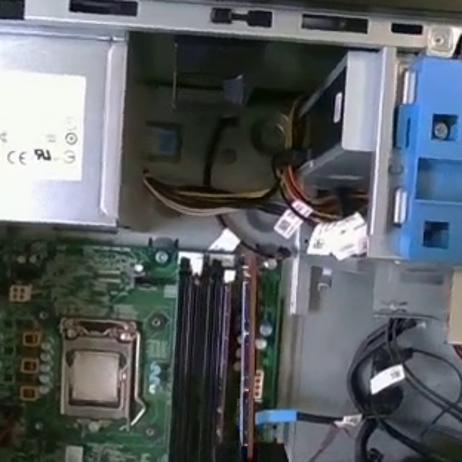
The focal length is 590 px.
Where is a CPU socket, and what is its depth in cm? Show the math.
Position in the image: (101, 347)
Opposite edges: (99, 320), (99, 418)
Size in pixels = 418 − 320 = 98 px
Physical size ≈ 6.5 cm
Distance = focal length × physical size / size in pixels = 590 × 6.5 / 98 = 39.1 cm
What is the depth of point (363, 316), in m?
0.412
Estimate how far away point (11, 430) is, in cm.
39.6
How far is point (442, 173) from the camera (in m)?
0.241
